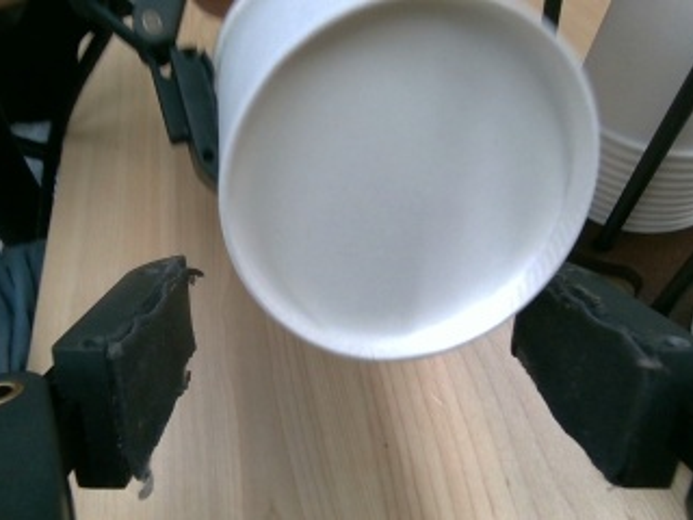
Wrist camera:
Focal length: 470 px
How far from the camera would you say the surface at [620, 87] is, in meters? 0.179 meters
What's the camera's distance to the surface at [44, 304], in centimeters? 26.8 centimeters
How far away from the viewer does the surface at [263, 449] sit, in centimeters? 20.5 centimeters
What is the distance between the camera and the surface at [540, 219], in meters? 0.077 meters
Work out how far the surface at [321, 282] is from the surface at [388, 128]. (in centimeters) 3.1 centimeters
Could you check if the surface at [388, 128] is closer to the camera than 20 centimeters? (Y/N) Y
